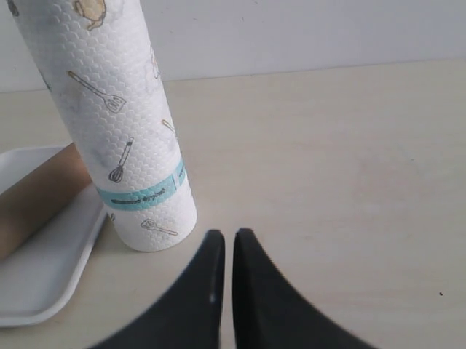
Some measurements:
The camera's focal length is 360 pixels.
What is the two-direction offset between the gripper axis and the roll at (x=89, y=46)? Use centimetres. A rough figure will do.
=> Left 9cm, then up 6cm.
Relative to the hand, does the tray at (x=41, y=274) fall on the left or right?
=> Left.
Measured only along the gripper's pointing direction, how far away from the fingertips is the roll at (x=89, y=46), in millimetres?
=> About 136mm.
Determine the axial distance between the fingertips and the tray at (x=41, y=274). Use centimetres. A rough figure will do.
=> About 18cm.
